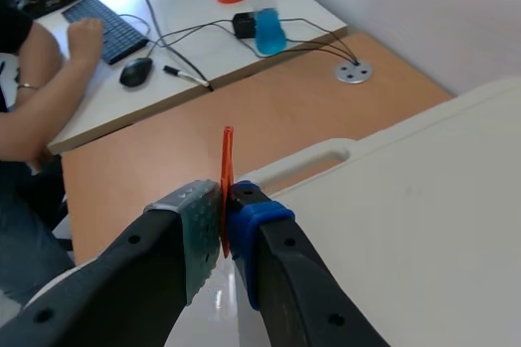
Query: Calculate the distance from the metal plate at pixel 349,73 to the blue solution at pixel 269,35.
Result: about 195mm
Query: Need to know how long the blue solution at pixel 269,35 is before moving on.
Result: about 94mm
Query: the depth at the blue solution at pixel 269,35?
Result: about 836mm
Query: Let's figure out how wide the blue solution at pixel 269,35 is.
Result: about 58mm
